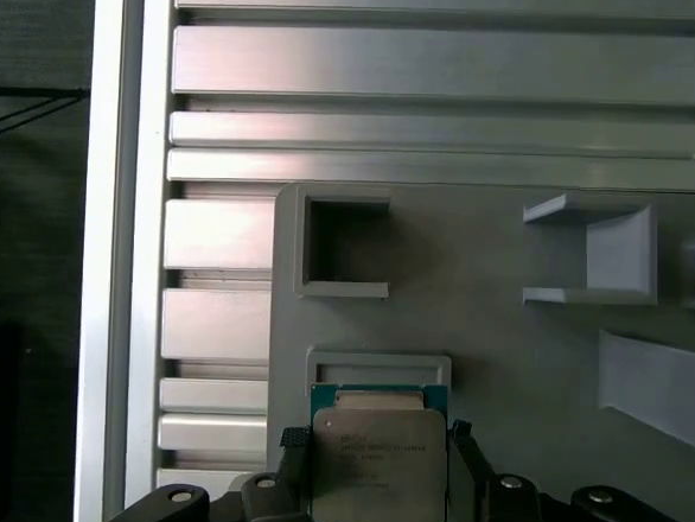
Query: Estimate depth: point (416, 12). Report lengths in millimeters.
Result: Point (416, 12) sits about 213 millimeters away.
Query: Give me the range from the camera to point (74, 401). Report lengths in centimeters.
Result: 104.8 centimeters from the camera.
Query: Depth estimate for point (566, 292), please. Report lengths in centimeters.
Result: It's roughly 16.3 centimeters from the lens.
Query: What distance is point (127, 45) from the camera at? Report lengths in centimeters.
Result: That's 21.5 centimeters.
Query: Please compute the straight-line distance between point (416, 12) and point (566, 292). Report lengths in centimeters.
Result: That's roughly 14.1 centimeters.
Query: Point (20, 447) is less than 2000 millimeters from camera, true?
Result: yes
